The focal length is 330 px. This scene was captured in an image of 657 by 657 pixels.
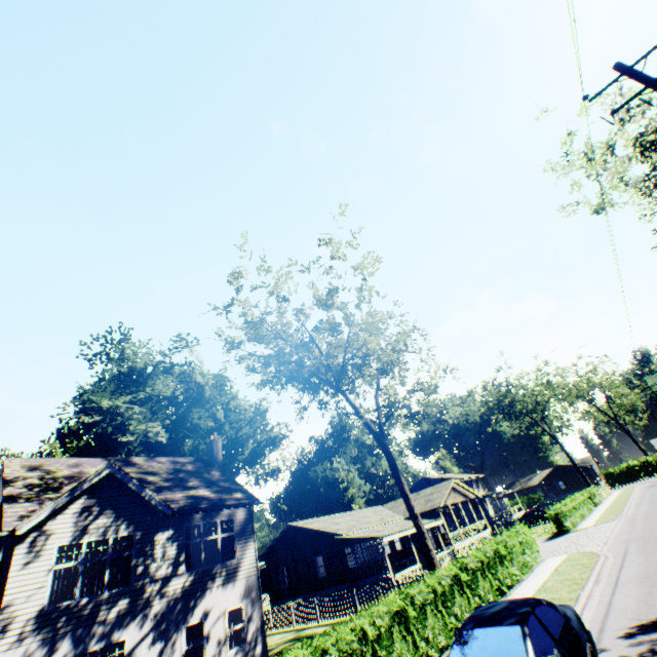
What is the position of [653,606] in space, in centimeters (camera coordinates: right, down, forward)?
(891, 761, 901)

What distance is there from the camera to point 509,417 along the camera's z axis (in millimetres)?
55750

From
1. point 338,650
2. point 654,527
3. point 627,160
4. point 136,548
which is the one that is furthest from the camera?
point 654,527

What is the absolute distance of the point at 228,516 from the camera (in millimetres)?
17766

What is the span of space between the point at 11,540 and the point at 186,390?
41387 millimetres

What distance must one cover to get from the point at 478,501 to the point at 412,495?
25.5m

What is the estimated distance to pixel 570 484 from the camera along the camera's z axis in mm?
74688

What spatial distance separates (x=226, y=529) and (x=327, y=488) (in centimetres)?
5235

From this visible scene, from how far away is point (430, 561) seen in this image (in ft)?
59.1

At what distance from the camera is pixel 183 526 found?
1602 cm

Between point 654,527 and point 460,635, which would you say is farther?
point 654,527

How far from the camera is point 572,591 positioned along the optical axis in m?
11.8

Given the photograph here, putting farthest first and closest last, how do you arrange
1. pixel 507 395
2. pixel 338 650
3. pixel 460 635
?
pixel 507 395 > pixel 338 650 > pixel 460 635

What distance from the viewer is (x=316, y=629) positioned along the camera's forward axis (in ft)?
63.9

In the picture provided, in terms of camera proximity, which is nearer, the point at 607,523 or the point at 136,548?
the point at 136,548

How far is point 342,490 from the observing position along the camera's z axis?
59438mm

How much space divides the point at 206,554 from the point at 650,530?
2540 cm

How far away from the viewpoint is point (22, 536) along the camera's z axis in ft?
39.8

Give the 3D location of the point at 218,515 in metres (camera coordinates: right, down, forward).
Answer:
(-5.86, 9.94, 17.44)

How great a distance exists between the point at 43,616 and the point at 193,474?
363 inches

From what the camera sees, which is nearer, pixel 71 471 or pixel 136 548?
pixel 136 548

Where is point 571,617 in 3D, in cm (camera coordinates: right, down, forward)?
(503, 599, 680)

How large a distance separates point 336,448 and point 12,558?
226 ft
